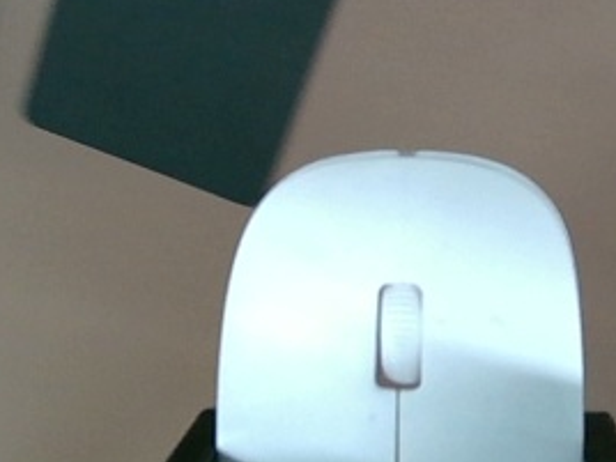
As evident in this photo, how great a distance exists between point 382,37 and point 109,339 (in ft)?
0.92

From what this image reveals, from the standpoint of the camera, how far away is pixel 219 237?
606 mm

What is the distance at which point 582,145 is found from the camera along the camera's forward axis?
0.55 m

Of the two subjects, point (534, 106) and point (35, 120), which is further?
point (35, 120)

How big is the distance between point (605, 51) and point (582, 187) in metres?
0.09

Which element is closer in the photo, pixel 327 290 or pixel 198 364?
pixel 327 290

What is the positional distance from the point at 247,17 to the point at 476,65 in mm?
144

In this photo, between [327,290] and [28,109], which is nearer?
[327,290]

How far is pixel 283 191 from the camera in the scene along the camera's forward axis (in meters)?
0.14

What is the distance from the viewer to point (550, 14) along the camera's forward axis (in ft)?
1.71

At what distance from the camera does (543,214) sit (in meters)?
0.14

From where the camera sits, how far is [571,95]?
0.54 metres

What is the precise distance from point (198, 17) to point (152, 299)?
0.637ft

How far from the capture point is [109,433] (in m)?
0.67

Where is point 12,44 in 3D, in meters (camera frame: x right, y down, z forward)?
(-0.182, -0.118, 0.584)

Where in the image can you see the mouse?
[403,366]

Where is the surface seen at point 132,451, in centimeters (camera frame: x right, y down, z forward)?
(-12.0, 15.3, 67.3)

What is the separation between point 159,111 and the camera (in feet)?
1.91
